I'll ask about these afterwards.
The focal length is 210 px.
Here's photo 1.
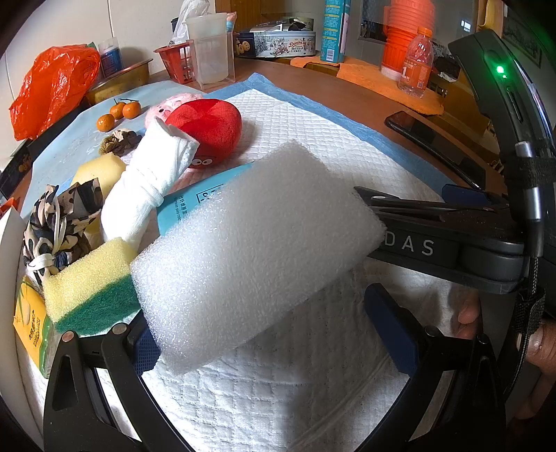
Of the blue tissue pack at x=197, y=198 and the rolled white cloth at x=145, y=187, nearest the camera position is the rolled white cloth.
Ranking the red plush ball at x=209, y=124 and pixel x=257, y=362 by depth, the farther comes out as the red plush ball at x=209, y=124.
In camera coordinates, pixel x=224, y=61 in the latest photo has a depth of 12 in.
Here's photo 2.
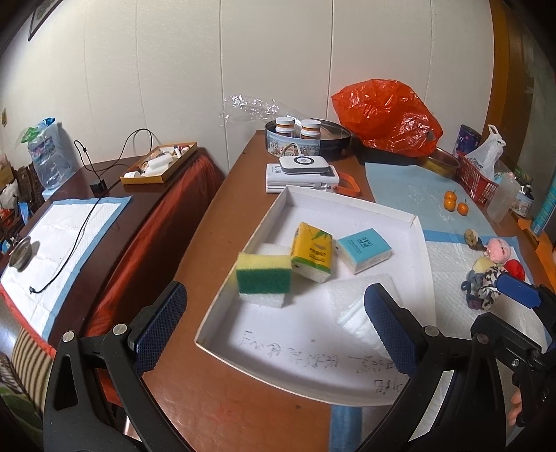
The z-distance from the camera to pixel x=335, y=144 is 21 in.
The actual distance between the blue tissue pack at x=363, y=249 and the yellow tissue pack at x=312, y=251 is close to 3 in.
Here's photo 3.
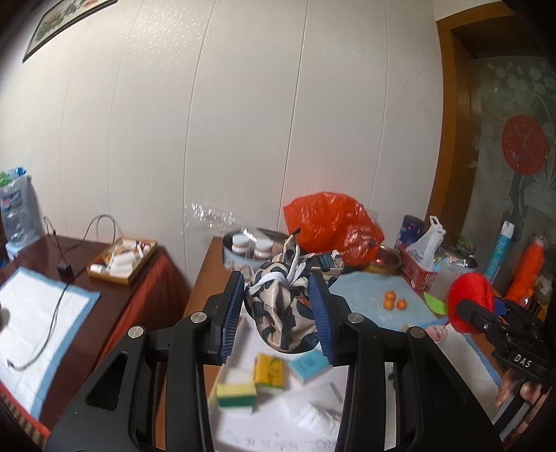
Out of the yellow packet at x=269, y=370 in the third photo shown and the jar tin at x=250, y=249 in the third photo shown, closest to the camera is the yellow packet.
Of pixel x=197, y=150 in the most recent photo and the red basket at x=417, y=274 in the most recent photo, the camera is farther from pixel x=197, y=150 in the most recent photo.
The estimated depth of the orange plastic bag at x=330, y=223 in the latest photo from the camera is 25 in.
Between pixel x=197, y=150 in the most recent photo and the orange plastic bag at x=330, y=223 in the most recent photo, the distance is 22 in.
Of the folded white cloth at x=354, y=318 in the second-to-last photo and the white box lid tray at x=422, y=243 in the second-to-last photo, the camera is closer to the folded white cloth.
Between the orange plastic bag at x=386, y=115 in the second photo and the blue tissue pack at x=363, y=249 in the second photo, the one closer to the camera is the blue tissue pack.
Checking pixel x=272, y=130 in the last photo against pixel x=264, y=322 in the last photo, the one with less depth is pixel x=264, y=322 in the last photo.
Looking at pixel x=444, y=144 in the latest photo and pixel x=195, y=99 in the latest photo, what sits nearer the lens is pixel x=195, y=99 in the latest photo.
